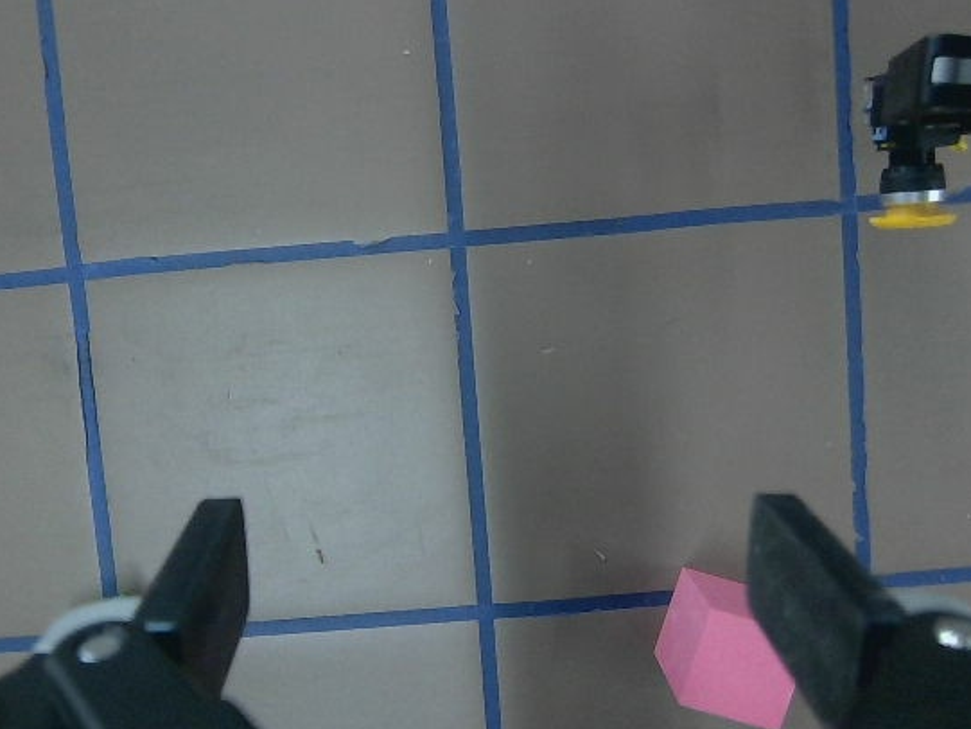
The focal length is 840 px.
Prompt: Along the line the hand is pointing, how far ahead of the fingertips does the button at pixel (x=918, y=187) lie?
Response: 0.222 m

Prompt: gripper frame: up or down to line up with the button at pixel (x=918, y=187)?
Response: up

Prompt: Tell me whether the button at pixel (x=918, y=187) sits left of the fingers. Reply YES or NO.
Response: NO

